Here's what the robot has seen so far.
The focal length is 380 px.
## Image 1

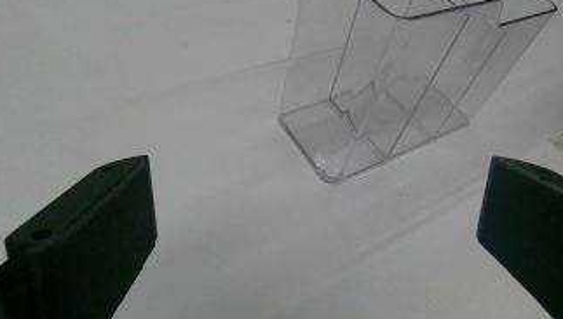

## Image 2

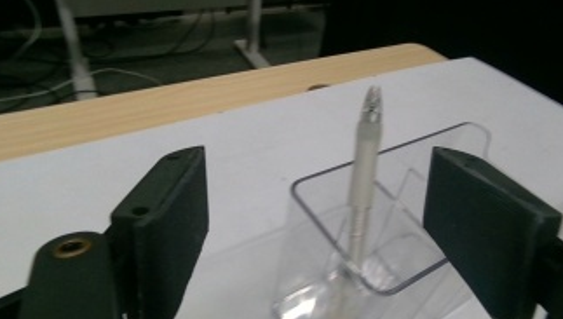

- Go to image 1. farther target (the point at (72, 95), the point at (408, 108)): the point at (72, 95)
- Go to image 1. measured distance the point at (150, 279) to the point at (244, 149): 87 millimeters
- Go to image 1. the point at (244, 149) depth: 218 millimeters
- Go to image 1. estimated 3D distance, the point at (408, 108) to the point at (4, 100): 222 millimeters
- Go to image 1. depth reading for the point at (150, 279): 164 millimeters
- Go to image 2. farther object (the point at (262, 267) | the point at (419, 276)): the point at (262, 267)
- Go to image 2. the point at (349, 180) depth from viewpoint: 181 millimeters
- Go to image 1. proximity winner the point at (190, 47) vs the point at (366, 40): the point at (366, 40)
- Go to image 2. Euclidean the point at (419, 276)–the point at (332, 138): 235 millimeters
